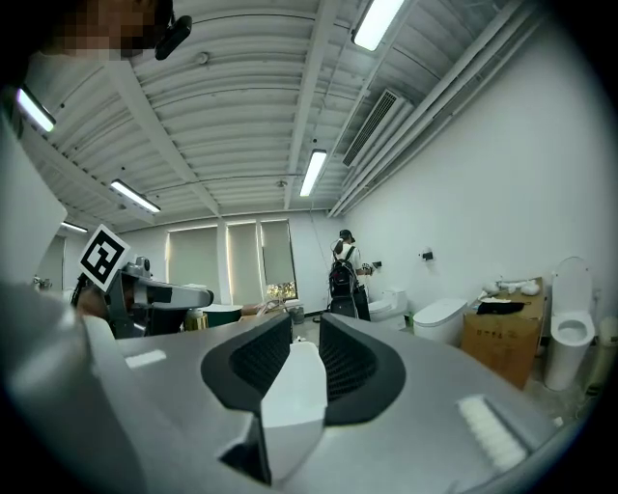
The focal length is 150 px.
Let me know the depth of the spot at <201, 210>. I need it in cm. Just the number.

306.4

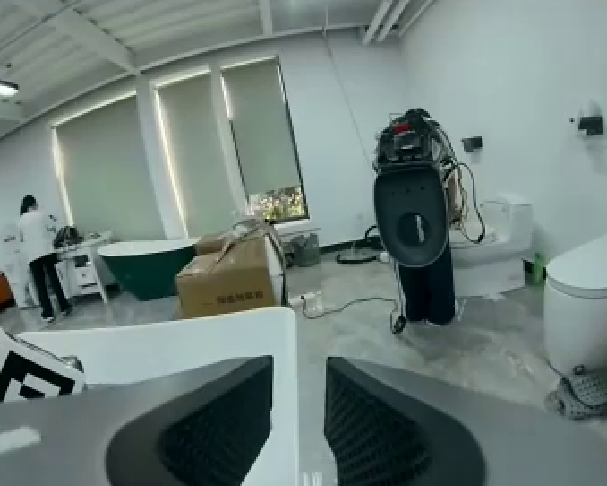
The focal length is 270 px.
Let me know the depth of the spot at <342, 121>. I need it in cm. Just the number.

296.9

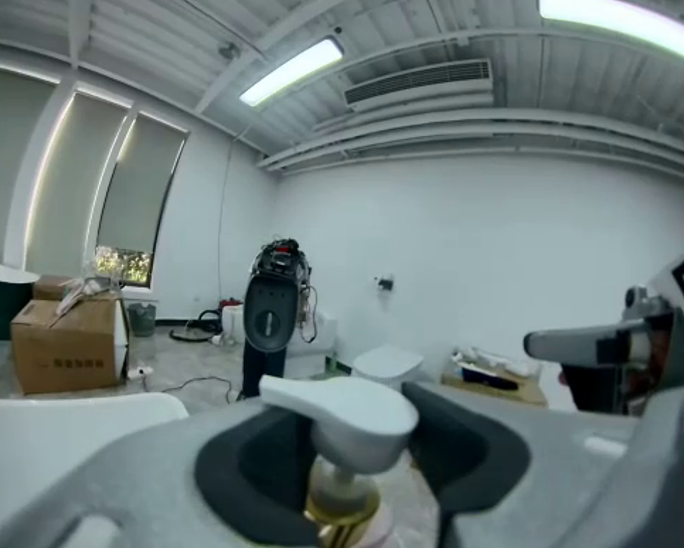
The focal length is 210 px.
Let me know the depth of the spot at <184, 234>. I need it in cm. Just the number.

240.4

